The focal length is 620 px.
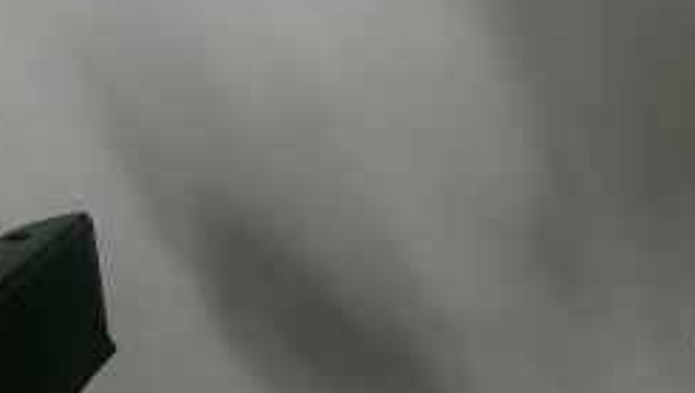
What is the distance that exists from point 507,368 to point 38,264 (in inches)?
3.67

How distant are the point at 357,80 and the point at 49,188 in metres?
0.063

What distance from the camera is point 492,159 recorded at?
0.385 feet

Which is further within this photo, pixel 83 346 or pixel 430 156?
pixel 430 156

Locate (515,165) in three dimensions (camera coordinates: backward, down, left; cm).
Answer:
(-11.7, -0.6, -3.2)

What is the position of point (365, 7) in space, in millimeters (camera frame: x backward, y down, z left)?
(-111, -34, -3)

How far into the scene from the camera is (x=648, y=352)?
0.415 ft

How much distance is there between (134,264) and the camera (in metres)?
0.122

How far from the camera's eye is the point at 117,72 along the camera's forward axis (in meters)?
0.114

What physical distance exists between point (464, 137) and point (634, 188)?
0.035 m

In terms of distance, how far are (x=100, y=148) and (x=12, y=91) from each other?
18 millimetres

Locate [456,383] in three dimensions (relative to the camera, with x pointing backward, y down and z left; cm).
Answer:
(-12.9, 4.0, -2.3)

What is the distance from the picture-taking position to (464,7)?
0.364ft

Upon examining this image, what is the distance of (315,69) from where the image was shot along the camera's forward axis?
4.48 inches

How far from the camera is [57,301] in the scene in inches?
3.09

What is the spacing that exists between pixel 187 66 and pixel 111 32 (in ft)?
0.048

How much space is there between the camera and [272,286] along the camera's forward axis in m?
0.124

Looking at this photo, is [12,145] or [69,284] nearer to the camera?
[69,284]

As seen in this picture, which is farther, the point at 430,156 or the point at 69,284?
the point at 430,156

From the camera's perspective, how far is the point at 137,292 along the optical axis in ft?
0.405

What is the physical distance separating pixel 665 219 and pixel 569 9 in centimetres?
4.5
